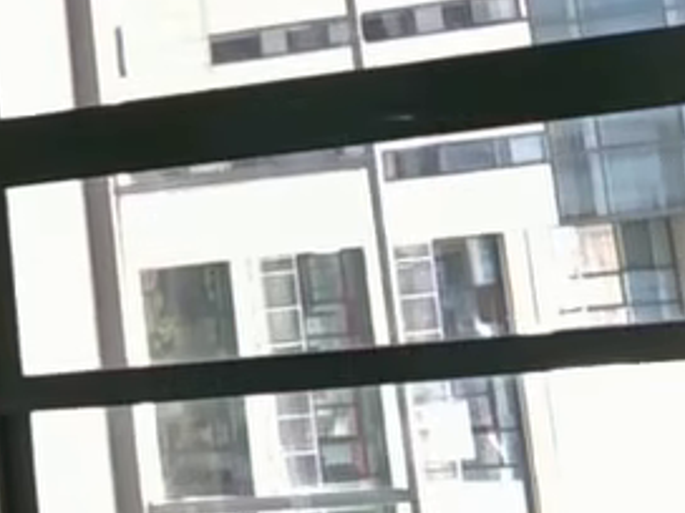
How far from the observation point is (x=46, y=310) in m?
1.910

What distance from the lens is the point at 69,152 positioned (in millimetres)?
1882

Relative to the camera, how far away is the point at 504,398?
194.0cm

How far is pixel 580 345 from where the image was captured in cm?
190.6

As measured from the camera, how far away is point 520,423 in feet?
6.370

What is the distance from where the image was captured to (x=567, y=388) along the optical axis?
6.348 feet

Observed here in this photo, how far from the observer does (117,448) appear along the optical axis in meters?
1.977

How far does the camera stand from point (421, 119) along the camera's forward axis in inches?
74.46
